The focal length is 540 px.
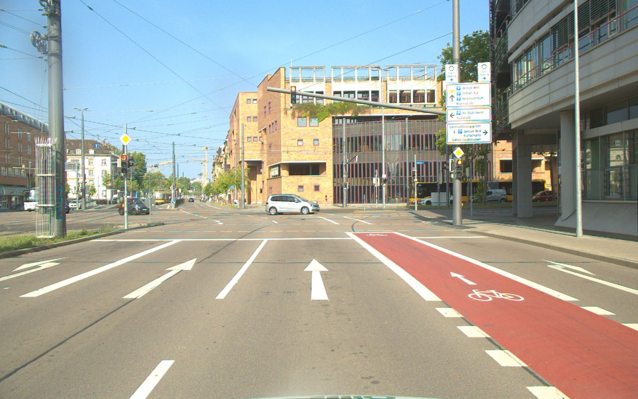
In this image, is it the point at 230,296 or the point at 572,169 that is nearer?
the point at 230,296

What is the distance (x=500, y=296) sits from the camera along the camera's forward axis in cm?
816

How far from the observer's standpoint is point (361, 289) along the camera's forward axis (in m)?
8.69

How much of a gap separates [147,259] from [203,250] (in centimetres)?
227

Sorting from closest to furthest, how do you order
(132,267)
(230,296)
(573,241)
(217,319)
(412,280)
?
(217,319) → (230,296) → (412,280) → (132,267) → (573,241)

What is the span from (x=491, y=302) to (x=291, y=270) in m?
4.34

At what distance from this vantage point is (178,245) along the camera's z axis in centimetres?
1607

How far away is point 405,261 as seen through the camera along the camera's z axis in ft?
40.3

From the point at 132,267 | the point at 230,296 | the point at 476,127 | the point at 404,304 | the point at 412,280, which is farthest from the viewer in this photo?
the point at 476,127

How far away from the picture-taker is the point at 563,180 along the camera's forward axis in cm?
2023

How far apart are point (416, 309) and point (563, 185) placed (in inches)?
601

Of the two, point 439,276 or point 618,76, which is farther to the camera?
point 618,76

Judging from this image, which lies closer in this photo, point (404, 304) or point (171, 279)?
point (404, 304)

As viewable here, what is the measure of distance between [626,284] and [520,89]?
1596 cm

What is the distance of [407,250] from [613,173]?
10753 millimetres

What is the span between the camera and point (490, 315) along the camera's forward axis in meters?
6.88

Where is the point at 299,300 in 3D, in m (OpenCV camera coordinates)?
(-0.36, 1.45, 7.86)

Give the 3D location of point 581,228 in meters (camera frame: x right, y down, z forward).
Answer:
(8.25, 0.98, 17.20)

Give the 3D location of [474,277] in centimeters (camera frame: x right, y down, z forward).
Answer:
(282, 145, 1008)

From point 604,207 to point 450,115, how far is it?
10342 millimetres

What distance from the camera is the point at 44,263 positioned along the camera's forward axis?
11.9m

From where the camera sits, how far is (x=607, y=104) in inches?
733

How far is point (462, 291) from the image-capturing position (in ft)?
28.2
